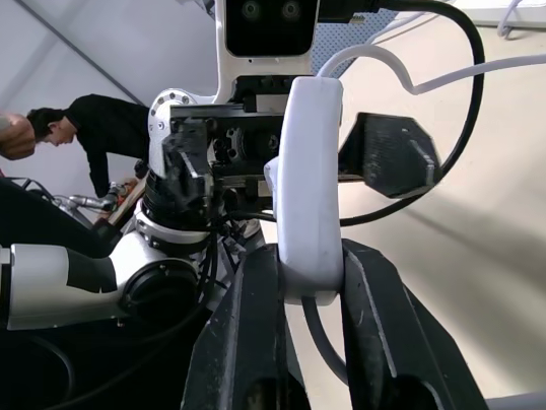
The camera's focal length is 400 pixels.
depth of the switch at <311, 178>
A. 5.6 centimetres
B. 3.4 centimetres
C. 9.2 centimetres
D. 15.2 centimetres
C. 9.2 centimetres
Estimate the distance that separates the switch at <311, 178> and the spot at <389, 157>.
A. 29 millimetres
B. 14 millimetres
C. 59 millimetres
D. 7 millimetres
C. 59 millimetres
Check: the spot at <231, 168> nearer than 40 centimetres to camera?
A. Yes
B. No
A. Yes
